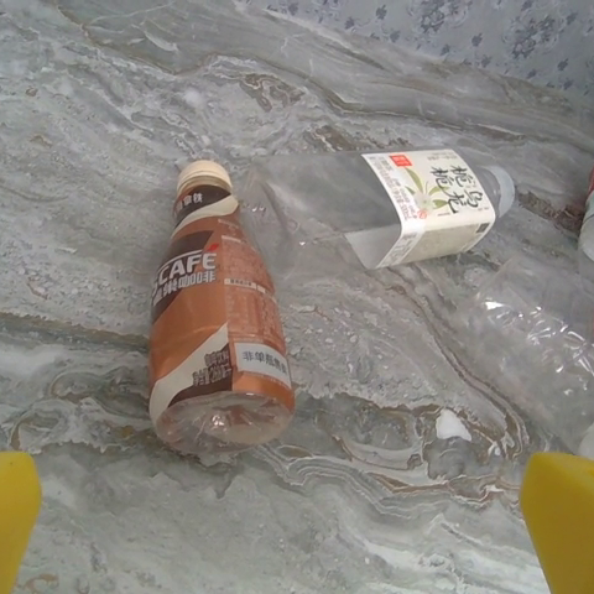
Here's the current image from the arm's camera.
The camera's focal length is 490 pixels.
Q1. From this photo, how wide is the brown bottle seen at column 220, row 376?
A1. 2.1 in.

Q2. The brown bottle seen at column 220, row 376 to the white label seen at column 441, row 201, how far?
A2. 7.4 in.

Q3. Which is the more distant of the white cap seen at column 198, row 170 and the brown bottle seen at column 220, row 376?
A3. The white cap.

